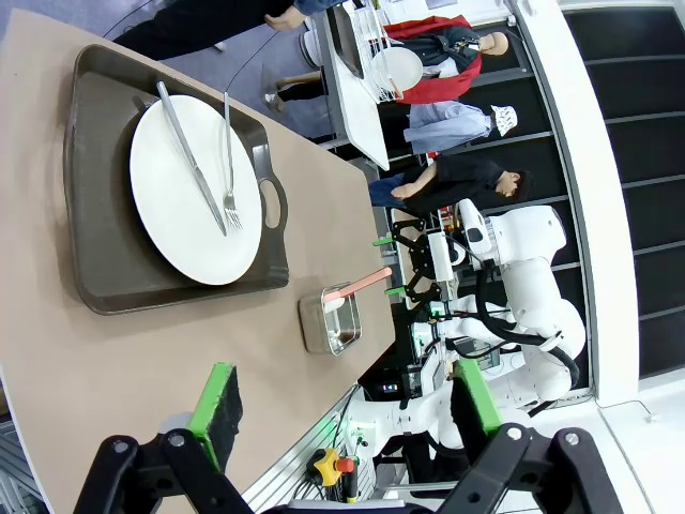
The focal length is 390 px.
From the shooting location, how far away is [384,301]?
1.269m

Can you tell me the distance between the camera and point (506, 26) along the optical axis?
3.411 meters

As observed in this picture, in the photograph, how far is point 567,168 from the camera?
3.309m

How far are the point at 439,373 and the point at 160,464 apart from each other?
267.6cm

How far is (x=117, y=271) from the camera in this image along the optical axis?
356 mm

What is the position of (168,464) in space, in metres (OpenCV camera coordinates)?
(-0.053, 0.062, 0.100)

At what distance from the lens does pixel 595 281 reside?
3.144 metres

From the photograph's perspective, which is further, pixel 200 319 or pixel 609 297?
pixel 609 297

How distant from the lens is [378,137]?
1.669m

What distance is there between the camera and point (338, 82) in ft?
4.187

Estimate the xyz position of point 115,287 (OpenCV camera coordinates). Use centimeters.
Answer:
(-23.1, 2.5, 35.1)

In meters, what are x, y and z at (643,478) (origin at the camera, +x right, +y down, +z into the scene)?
(1.775, 1.264, 1.516)

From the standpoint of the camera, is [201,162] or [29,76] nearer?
[29,76]

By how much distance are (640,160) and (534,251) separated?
141.77 inches

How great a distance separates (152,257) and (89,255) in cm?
8.7

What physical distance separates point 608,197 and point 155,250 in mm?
3866

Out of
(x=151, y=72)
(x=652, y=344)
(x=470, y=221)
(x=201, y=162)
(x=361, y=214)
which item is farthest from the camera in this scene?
(x=652, y=344)

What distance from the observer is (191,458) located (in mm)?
100

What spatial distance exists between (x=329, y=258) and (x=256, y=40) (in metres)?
2.249

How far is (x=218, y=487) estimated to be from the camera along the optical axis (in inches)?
3.59

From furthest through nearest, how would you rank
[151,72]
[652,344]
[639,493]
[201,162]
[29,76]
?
[652,344] > [639,493] > [201,162] > [151,72] > [29,76]

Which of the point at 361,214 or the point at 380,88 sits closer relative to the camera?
the point at 361,214

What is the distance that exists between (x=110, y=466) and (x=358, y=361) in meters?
0.882
